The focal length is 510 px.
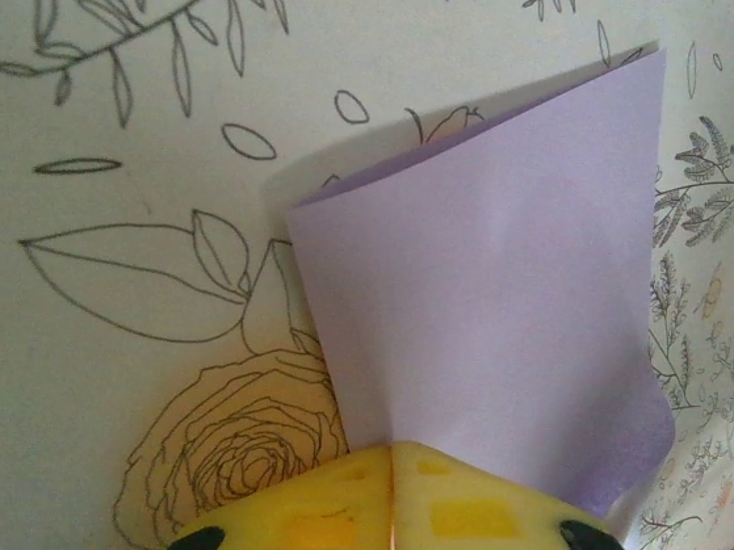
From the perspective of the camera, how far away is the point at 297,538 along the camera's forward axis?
6.8 centimetres

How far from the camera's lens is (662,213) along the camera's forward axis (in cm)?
13.1

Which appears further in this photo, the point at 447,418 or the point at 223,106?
the point at 447,418

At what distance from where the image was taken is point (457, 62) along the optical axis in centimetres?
7.9

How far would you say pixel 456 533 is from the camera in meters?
0.07

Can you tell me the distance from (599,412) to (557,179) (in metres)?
0.07

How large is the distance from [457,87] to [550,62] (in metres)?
0.02

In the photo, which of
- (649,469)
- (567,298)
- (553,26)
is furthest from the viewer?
(649,469)

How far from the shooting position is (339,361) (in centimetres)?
8.0

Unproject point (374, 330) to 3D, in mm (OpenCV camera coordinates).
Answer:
(1, 9, 82)

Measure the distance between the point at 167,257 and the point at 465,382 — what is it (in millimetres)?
61

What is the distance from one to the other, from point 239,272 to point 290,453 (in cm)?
3.1

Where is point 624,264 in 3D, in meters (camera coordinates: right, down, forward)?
(0.064, -0.003, 0.125)

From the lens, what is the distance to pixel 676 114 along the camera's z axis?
0.12 metres

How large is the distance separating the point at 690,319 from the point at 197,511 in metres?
0.16

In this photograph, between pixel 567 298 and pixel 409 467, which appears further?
pixel 567 298

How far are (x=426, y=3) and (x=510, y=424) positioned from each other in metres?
0.09

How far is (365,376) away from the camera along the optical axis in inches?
3.28

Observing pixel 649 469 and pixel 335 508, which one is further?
pixel 649 469

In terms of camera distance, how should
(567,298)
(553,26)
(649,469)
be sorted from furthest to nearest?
(649,469) → (567,298) → (553,26)

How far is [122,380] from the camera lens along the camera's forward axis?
6.2cm

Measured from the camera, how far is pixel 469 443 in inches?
4.10

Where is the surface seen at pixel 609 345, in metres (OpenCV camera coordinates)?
(0.063, 0.018, 0.130)
